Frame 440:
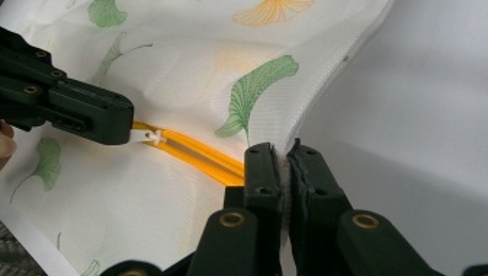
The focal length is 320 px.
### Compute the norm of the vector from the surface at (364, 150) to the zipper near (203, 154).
around 3.2in

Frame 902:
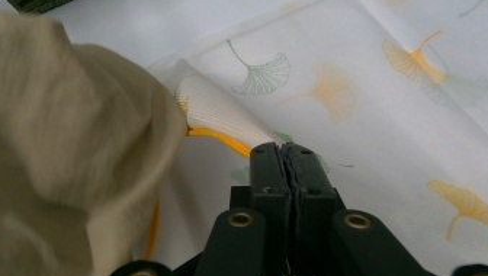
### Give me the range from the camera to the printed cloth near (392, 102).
around 9.6in

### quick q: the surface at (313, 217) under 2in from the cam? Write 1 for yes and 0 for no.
0

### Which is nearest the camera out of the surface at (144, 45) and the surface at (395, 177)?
the surface at (395, 177)

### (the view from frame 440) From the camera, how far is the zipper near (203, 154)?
around 6.7in

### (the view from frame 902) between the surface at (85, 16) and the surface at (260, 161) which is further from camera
the surface at (85, 16)

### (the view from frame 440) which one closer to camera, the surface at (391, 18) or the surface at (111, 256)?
the surface at (391, 18)

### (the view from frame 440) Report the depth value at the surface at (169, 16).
around 9.6in

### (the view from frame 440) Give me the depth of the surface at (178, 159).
around 7.1in

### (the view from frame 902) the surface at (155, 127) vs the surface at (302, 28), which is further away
the surface at (302, 28)

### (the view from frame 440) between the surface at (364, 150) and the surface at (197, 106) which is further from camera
the surface at (197, 106)

